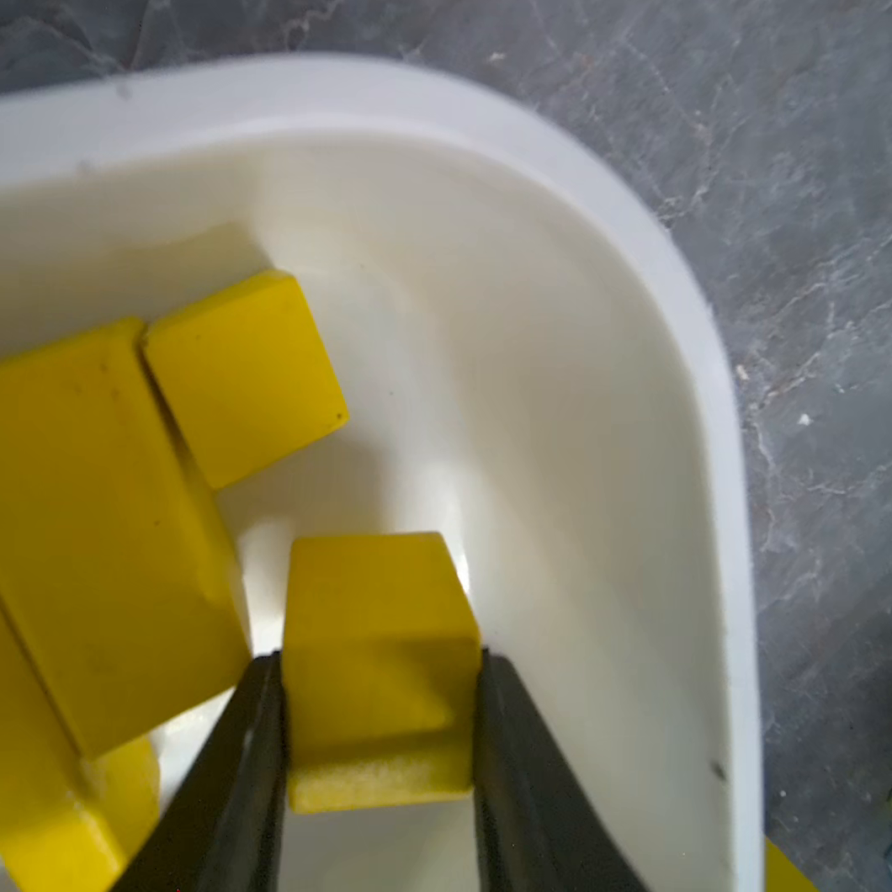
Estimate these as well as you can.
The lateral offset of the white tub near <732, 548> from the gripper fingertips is 4 centimeters to the right.
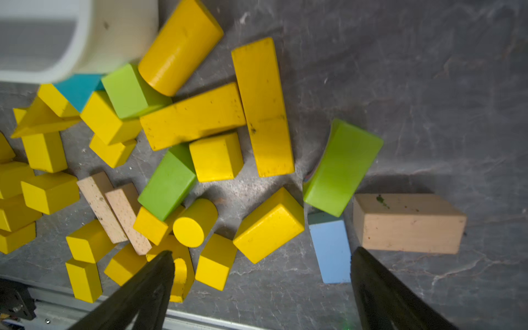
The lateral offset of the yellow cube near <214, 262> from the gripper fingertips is 4 centimeters to the left.
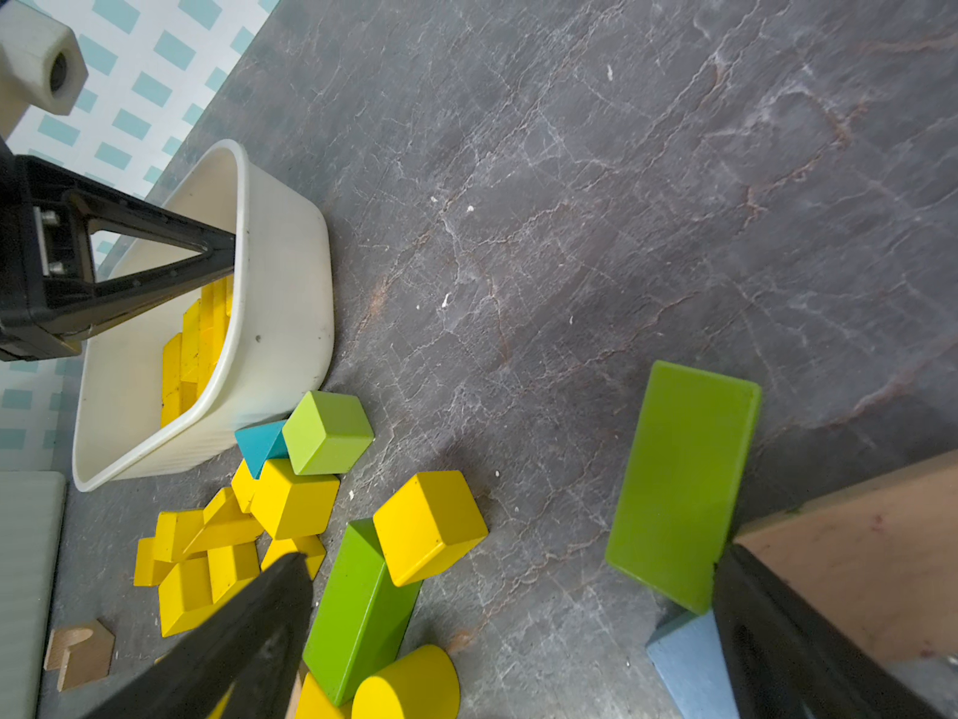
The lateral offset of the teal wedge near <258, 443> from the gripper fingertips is 14 centimeters to the left.
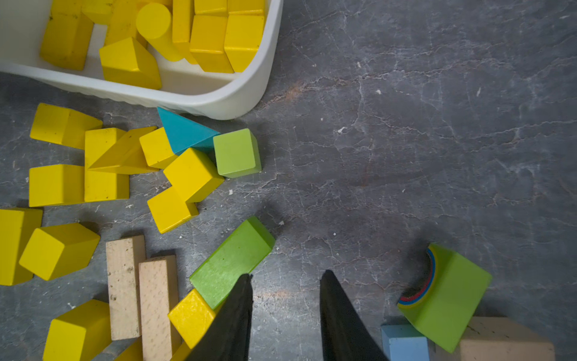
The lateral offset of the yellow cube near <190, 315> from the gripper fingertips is 7 centimeters to the left.
